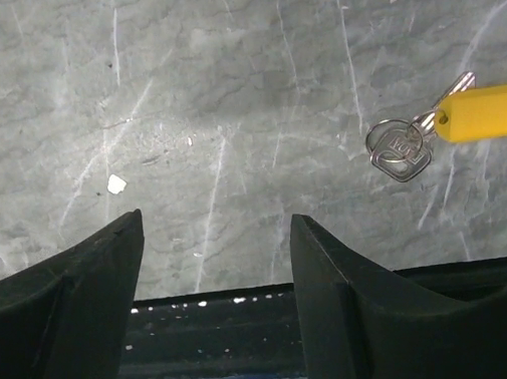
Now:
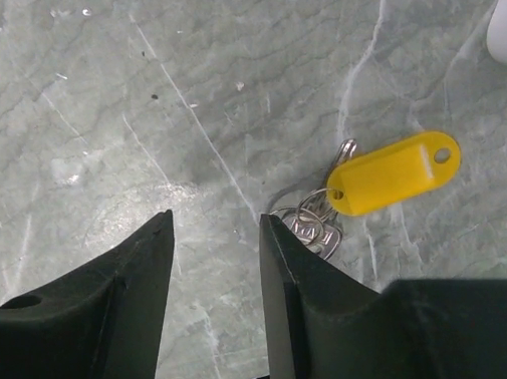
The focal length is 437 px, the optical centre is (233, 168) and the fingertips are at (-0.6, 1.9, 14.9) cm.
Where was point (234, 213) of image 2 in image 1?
[344, 118]
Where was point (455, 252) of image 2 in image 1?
out of view
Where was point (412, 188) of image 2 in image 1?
[505, 129]
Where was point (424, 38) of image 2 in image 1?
out of view
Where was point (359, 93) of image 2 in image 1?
[493, 31]
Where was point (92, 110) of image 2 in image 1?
out of view
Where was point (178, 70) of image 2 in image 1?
out of view
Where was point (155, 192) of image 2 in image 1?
[279, 82]
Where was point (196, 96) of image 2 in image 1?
out of view
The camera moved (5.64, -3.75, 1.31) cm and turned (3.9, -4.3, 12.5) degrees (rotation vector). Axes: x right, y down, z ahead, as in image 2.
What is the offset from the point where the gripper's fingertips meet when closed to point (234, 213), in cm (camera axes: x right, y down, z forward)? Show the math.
In image 1: (344, 118)
Lens distortion: small
With the camera's turn undone = (344, 118) rotated by (-3.9, 4.3, -12.5) degrees = (368, 120)
Disparity in x = 368 - 234 = 134 px
Pixels from centre = 368 - 233 = 135 px
Depth = (focal length * move right - pixels from centre * move ahead) / disparity = (437 * 5.64 - 135 * 1.31) / 134 = (2464.68 - 176.85) / 134 = 2287.83 / 134 = 17.1 cm
Right of the camera = (x - centre x) * depth / focal length = (234 - 233) * 17.1 / 437 = 0.0 cm
Down from the camera = (y - centre y) * depth / focal length = (213 - 168) * 17.1 / 437 = 1.8 cm
From the fingertips = (right, down, depth) - fingertips = (0.0, 1.8, 17.1) - (-0.6, 1.9, 14.9) = (0.6, -0.1, 2.2) cm
Between the fingers? maybe
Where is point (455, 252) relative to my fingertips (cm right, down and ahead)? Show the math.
In image 1: out of view, so can't triangulate
Depth ~ 17.2 cm
Right of the camera = (x - centre x) * depth / focal length = (455 - 233) * 17.2 / 437 = 8.7 cm
Down from the camera = (y - centre y) * depth / focal length = (252 - 168) * 17.2 / 437 = 3.3 cm
From the fingertips = (right, down, depth) - fingertips = (8.7, 3.3, 17.2) - (-0.6, 1.9, 14.9) = (9.3, 1.4, 2.3) cm
Between the fingers? no
